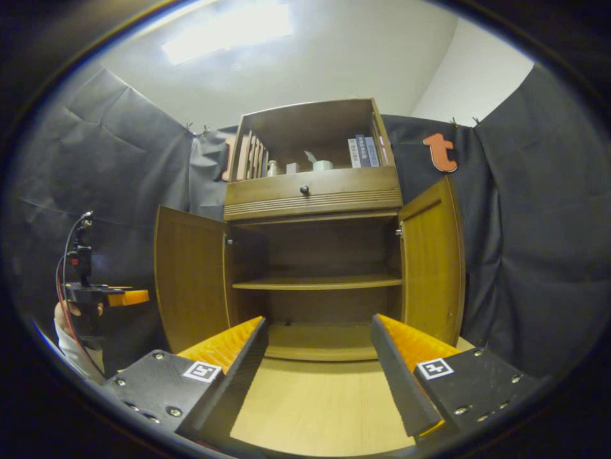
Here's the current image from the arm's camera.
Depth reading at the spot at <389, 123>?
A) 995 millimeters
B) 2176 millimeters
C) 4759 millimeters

A

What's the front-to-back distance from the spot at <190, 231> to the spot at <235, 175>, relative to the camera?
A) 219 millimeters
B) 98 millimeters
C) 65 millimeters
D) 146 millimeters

A

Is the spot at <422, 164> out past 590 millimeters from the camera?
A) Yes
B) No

A

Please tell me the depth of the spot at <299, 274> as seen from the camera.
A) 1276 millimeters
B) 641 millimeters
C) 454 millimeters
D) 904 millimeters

D

